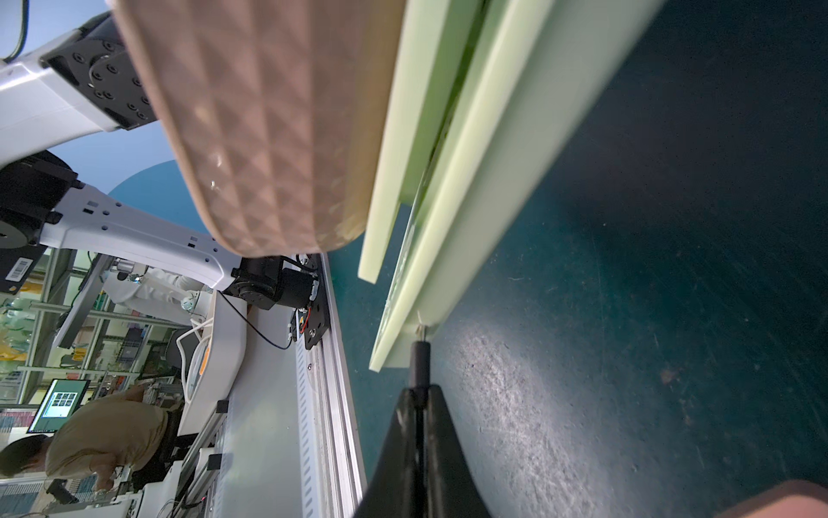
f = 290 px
**Question:** so is the dish seen at <268, 113> left of the tool tip or what
**Answer:** yes

**Question:** Give me the fingertip distance to the thin black charging plug seen at <419, 363>.
**Answer:** 1.5 centimeters

**Question:** My hand camera: how far up or down to the dish seen at <268, 113> from my aim?
**Answer:** 8.4 centimeters up

